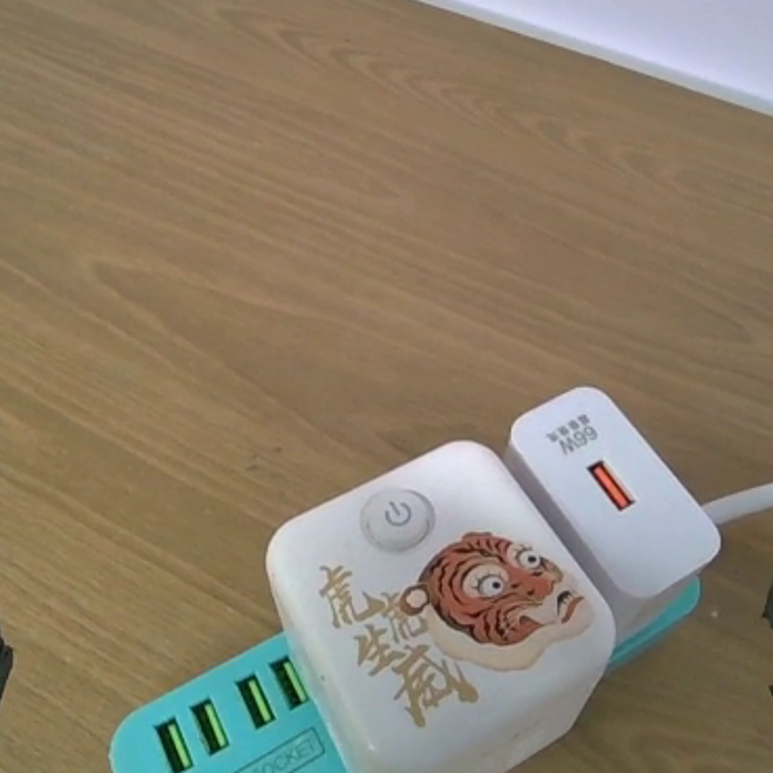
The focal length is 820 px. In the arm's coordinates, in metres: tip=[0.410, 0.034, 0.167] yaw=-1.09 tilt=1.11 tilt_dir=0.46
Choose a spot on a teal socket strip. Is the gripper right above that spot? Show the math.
Teal socket strip: pixel (231, 751)
Going straight down, the gripper lands at: (368, 726)
Gap right in the picture ≈ -0.032 m
Gap up in the picture ≈ 0.005 m, ignoring height (the point only appears below the landing spot because of the viewpoint)
Picture right, in the arm's axes = (cos(yaw), sin(yaw)) = (cos(-1.09), sin(-1.09)) = (0.462, -0.887)
Picture up, in the arm's axes = (-sin(yaw), cos(yaw)) = (0.887, 0.462)
Move = gap right × picture right + gap up × picture up = -0.032 × (0.462, -0.887) + 0.005 × (0.887, 0.462) = (-0.010, 0.031) m
New position = tip + move = (0.410, 0.034) + (-0.010, 0.031) = (0.400, 0.065) m
Length of the move = √((-0.010)² + 0.031²) = 0.033 m
Lined up (within 0.02 m)? 0.033 ≥ 0.02, so no
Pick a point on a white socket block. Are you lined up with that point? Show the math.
White socket block: pixel (449, 631)
Going straight down, the gripper lands at: (368, 726)
Gap right in the picture ≈ 0.015 m
Gap up in the picture ≈ 0.017 m
Picture right, in the arm's axes = (cos(yaw), sin(yaw)) = (cos(-1.09), sin(-1.09)) = (0.462, -0.887)
Picture up, in the arm's axes = (-sin(yaw), cos(yaw)) = (0.887, 0.462)
Move = gap right × picture right + gap up × picture up = 0.015 × (0.462, -0.887) + 0.017 × (0.887, 0.462) = (0.022, -0.005) m
New position = tip + move = (0.410, 0.034) + (0.022, -0.005) = (0.432, 0.029) m
Length of the move = √(0.022² + (-0.005)²) = 0.023 m
Lined up (within 0.02 m)? 0.023 ≥ 0.02, so no
